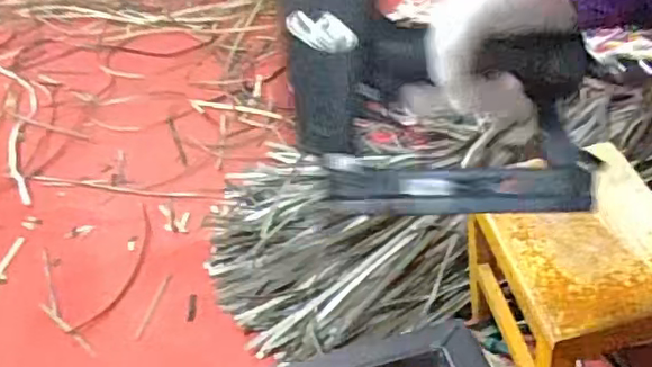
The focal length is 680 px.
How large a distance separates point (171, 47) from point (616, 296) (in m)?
1.420

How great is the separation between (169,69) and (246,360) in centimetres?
94.8

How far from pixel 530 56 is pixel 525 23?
21 mm

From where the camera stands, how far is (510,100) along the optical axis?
42.6 cm

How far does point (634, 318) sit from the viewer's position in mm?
626

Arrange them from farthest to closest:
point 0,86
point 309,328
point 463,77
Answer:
point 0,86, point 309,328, point 463,77

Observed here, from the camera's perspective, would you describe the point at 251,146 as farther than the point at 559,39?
Yes

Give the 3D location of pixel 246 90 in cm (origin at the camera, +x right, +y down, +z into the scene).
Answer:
(-17.0, -20.5, 159.7)

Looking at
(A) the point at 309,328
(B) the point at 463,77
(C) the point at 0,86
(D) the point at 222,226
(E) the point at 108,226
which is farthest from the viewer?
(C) the point at 0,86

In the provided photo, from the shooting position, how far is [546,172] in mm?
450

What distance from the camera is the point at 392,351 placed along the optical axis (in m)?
0.239

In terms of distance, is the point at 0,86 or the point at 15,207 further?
the point at 0,86

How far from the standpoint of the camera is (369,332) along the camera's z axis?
0.991 m

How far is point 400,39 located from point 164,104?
1260 mm

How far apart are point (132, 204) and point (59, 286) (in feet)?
0.709

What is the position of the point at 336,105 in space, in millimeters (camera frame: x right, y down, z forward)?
(9, -48, 431)

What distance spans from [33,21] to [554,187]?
1910 millimetres

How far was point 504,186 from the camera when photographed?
1.490ft

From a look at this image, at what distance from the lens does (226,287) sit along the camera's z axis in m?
1.052

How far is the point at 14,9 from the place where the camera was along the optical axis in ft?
6.971

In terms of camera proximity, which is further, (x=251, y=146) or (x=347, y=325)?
(x=251, y=146)

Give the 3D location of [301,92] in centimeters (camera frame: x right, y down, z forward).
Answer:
(-1.2, -5.4, 42.4)

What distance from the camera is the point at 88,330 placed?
43.58 inches
